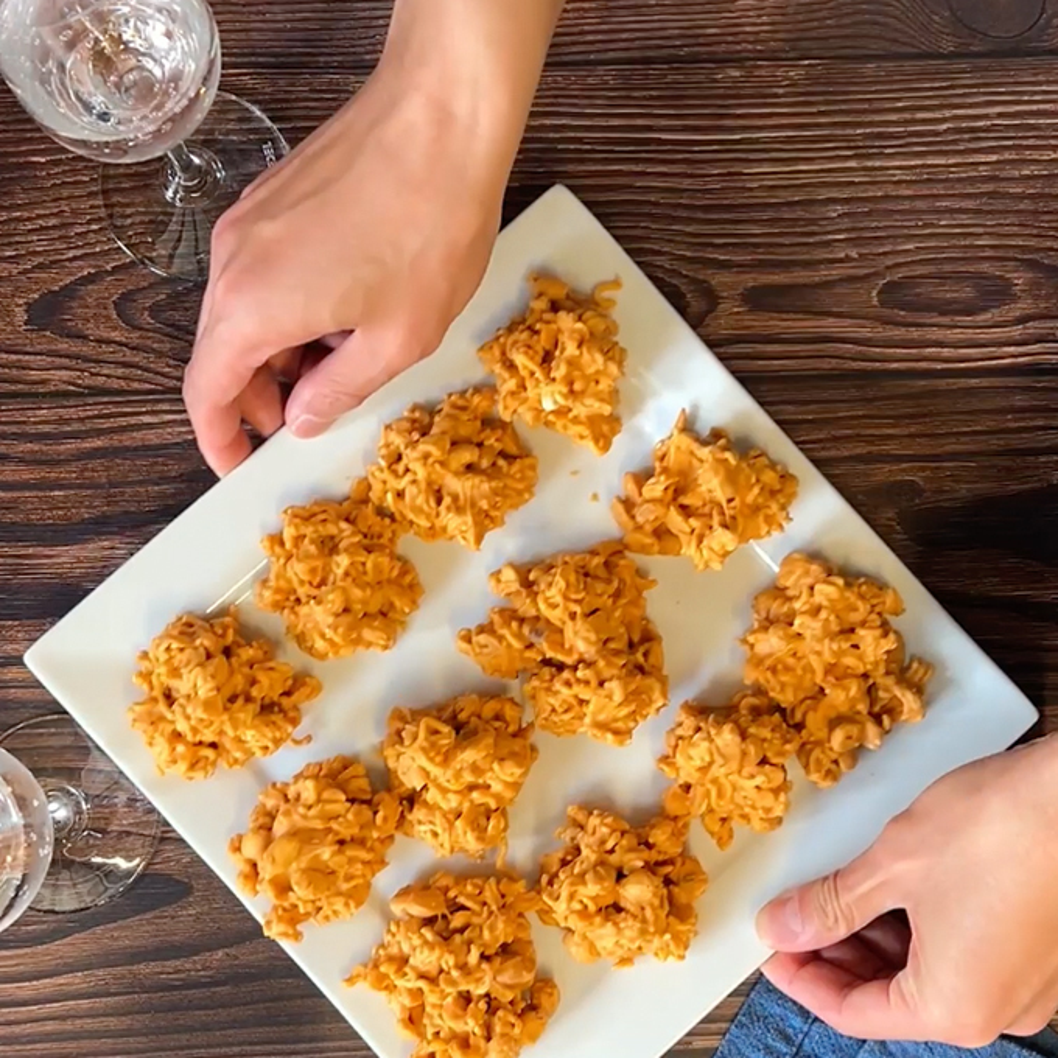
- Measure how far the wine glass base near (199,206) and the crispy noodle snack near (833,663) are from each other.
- 0.265 m
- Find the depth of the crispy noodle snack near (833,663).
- 0.657 m
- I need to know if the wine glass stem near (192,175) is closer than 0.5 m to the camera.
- no
